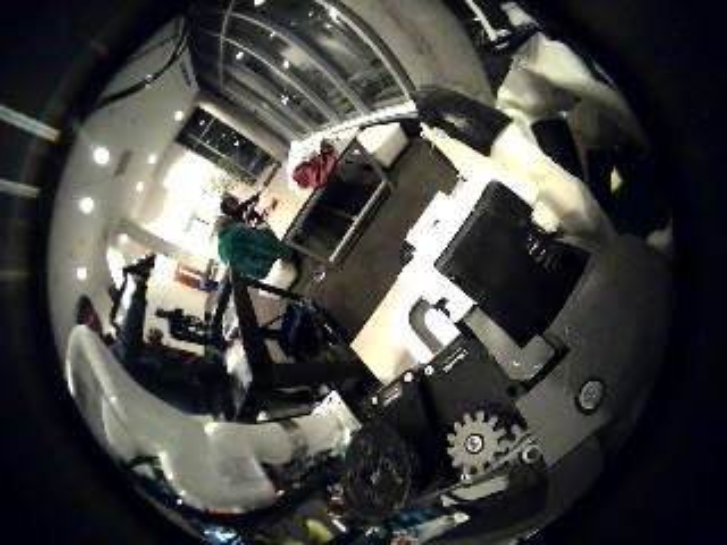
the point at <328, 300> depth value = 1.56 m.
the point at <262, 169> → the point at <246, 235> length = 4.91 m.
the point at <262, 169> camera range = 4.82 m.
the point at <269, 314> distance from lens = 2.09 m.
